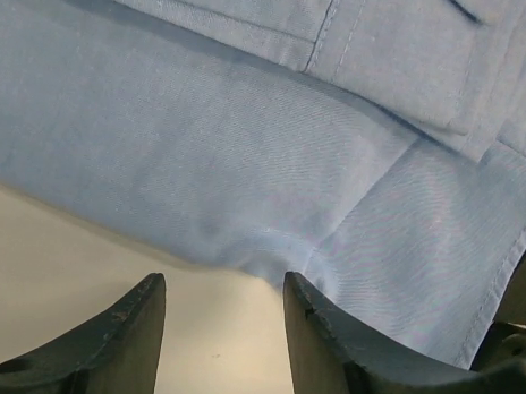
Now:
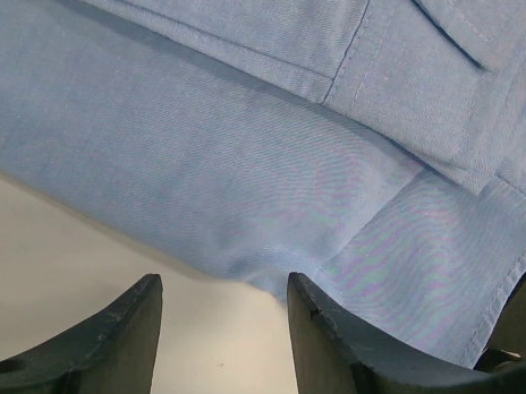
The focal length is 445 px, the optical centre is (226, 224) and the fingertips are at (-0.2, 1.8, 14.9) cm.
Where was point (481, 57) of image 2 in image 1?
[476, 9]
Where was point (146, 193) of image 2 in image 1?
[121, 180]
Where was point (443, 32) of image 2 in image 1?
out of view
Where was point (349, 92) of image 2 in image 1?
[333, 56]
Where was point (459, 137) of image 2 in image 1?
[456, 99]
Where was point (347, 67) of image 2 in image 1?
[329, 28]
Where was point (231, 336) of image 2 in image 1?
[225, 326]
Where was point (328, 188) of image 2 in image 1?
[317, 164]
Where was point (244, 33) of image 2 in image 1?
out of view
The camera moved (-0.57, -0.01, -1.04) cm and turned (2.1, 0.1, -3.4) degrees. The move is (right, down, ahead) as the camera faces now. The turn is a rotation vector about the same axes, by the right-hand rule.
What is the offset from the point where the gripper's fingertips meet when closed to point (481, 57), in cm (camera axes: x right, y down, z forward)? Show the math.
Match in image 1: (476, 9)
Lens distortion: small
With the camera's turn undone = (476, 9) rotated by (-2.1, -0.1, 3.4) degrees = (483, 44)
Parallax in y = 44 - 57 = -13 px
Pixels from centre = 44 - 224 = -180 px
Depth = (focal length * move down - pixels from centre * move ahead) / parallax = (445 * (-0.01) - (-180) * (-1.04)) / (-13) = (-4.45 - 187.2) / (-13) = -191.65 / (-13) = 14.7 cm
Right of the camera: about 8.6 cm
Down from the camera: about -5.6 cm
From the fingertips = (right, down, depth) - fingertips = (8.6, -5.6, 14.7) - (-0.2, 1.8, 14.9) = (8.8, -7.4, -0.2) cm
Would closing now pinch that exact spot? no
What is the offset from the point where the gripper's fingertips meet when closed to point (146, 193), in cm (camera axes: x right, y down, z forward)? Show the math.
Match in image 1: (121, 180)
Lens distortion: small
With the camera's turn undone = (121, 180) rotated by (-2.1, -0.1, 3.4) degrees = (123, 190)
Parallax in x = 123 - 146 = -23 px
Pixels from centre = 123 - 226 = -103 px
Depth = (focal length * move right - pixels from centre * move ahead) / parallax = (445 * (-0.57) - (-103) * (-1.04)) / (-23) = (-253.65 - 107.12) / (-23) = -360.77 / (-23) = 15.7 cm
Right of the camera = (x - centre x) * depth / focal length = (146 - 226) * 15.7 / 445 = -2.8 cm
Down from the camera = (y - centre y) * depth / focal length = (193 - 224) * 15.7 / 445 = -1.1 cm
From the fingertips = (right, down, depth) - fingertips = (-2.8, -1.1, 15.7) - (-0.2, 1.8, 14.9) = (-2.6, -2.9, 0.8) cm
Would closing now pinch that exact spot? no
